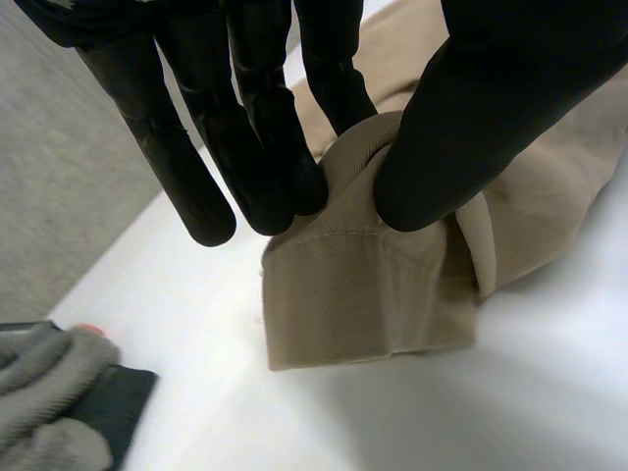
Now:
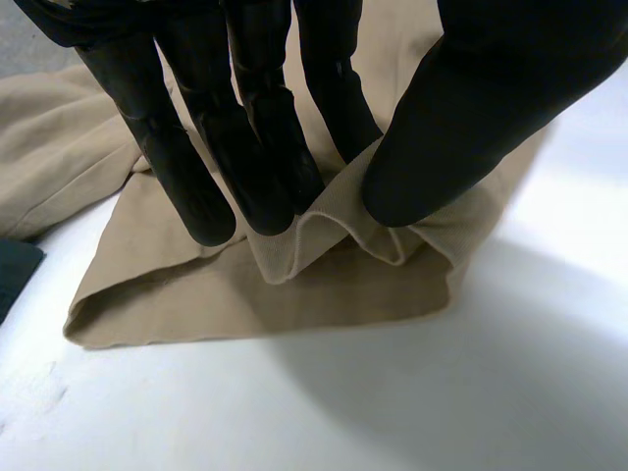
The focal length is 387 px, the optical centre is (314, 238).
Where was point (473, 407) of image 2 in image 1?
out of view
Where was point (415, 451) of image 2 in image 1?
out of view
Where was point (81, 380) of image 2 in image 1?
out of view
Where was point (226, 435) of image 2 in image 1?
out of view
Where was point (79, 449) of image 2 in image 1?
out of view
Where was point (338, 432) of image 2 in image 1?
out of view
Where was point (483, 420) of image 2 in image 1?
out of view
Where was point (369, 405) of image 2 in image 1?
out of view
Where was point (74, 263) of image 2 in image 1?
[191, 387]
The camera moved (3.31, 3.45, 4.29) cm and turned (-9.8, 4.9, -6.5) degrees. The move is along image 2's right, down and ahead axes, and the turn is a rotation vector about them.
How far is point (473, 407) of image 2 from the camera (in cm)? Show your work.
Match in image 1: out of view, so can't triangulate
Depth: about 13.1 cm
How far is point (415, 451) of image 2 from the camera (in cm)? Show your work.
Match in image 1: out of view, so can't triangulate
Depth: about 13.0 cm
